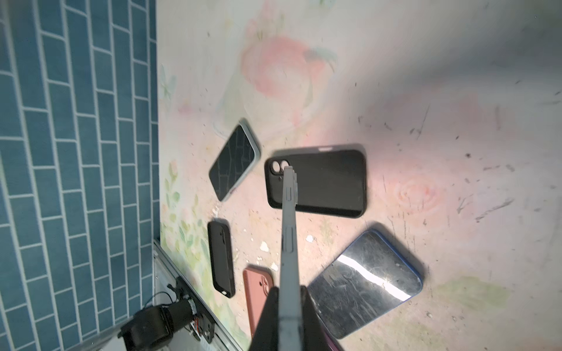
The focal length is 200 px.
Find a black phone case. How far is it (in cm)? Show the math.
Pixel: (330, 172)
Edges: (315, 152), (315, 212)
Span in pixels = 212 - 152 = 60 px
True span: about 7.6 cm
Depth = focal length * true span / span in pixels = 200 * 7.6 / 60 = 25.3 cm
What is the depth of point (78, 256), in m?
0.574
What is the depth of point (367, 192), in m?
0.226
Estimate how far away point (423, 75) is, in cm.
18.3
